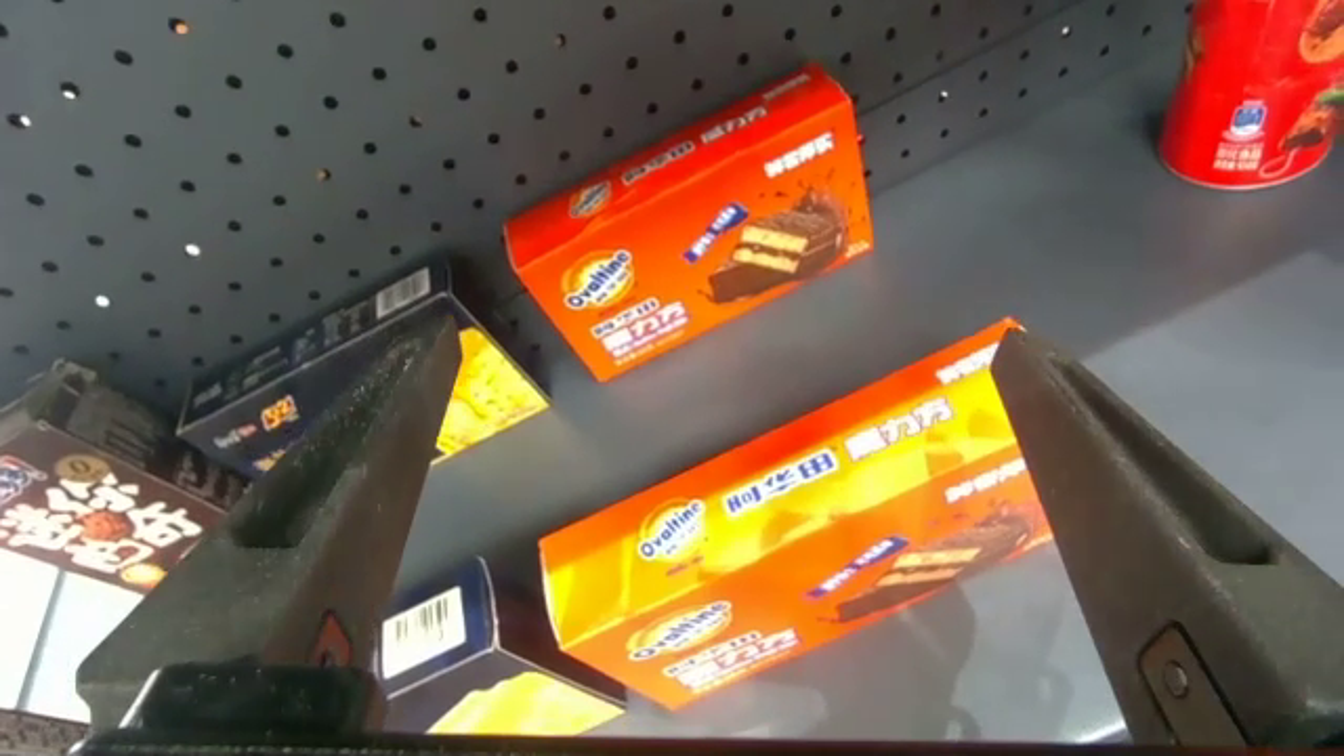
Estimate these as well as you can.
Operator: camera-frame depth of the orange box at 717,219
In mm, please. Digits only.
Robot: 340
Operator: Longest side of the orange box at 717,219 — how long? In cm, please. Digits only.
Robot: 17.2
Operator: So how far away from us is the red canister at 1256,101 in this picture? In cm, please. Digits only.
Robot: 29.4
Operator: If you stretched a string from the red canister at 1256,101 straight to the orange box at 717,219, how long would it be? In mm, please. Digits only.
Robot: 238
